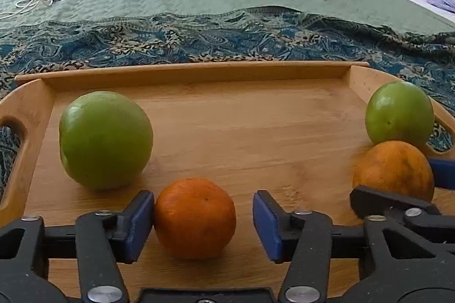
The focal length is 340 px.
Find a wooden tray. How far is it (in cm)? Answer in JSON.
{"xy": [278, 127], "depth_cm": 26.1}
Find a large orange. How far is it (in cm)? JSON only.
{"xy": [193, 218], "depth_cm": 13.4}
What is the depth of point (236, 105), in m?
0.285
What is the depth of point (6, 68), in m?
0.336
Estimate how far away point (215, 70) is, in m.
0.314
